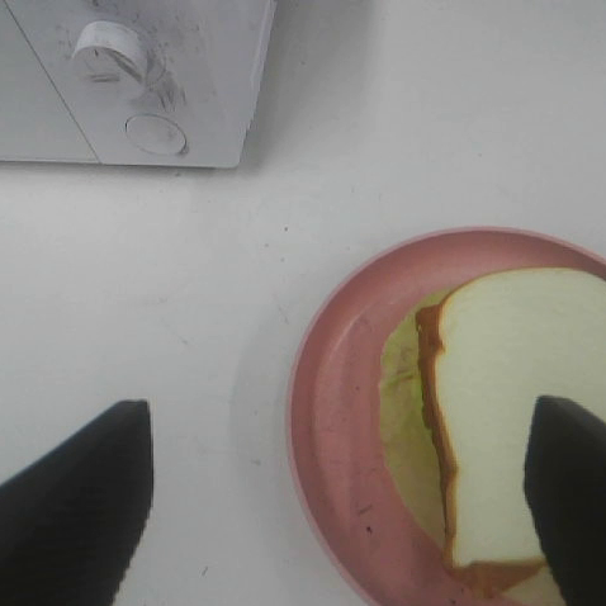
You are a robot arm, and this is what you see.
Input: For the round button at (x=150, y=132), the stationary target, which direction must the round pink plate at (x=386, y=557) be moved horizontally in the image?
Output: left
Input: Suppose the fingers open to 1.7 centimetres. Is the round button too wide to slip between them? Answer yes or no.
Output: Yes
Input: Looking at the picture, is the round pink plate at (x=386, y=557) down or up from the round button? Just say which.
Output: down
